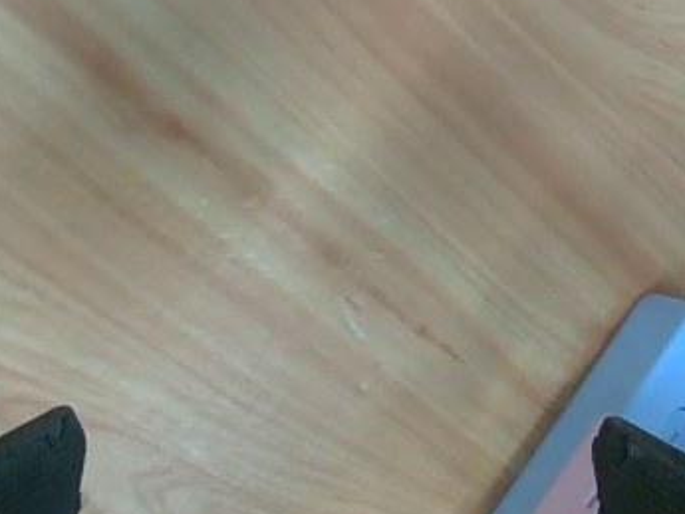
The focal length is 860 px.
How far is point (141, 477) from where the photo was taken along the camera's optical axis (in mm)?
235

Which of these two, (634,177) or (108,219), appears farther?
(634,177)

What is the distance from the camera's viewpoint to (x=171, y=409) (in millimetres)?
235

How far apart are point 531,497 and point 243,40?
16.2 centimetres

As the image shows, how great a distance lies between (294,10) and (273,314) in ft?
0.266

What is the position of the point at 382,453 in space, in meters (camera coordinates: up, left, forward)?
(-0.061, -0.012, 0.260)

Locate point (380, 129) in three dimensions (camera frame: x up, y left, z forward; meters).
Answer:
(0.035, -0.010, 0.240)

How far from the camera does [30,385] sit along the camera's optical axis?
22.1cm

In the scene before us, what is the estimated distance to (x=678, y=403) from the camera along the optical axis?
0.856ft

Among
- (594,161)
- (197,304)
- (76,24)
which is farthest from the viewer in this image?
(594,161)

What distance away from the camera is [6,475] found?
0.379ft

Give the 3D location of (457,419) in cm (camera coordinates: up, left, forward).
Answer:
(-5.1, -3.6, 26.7)

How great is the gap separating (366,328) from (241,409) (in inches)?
1.70

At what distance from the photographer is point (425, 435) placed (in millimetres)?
264

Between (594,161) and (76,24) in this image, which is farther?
(594,161)

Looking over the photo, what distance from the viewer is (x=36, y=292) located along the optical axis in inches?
8.56

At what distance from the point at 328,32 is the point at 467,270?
80 millimetres

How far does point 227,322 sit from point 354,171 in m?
0.054

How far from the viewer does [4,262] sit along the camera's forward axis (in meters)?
0.214

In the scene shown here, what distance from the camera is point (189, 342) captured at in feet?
0.766

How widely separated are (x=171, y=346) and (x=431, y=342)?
7.8 centimetres

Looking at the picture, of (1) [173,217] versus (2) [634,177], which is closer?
(1) [173,217]

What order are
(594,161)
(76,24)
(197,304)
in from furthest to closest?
(594,161)
(197,304)
(76,24)
